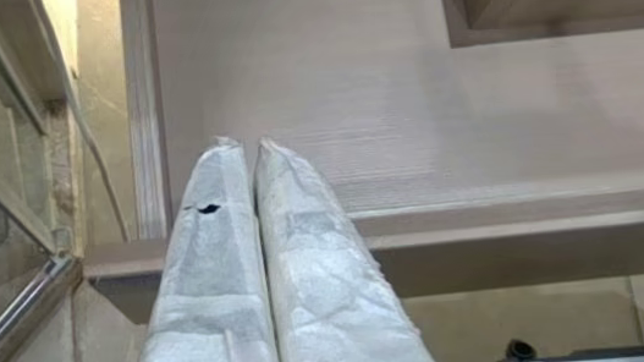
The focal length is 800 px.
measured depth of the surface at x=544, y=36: 600 millimeters
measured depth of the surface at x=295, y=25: 568 millimeters
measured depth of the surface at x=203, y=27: 554 millimeters
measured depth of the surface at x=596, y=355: 546 millimeters
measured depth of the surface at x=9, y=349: 624 millimeters
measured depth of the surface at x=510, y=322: 733 millimeters
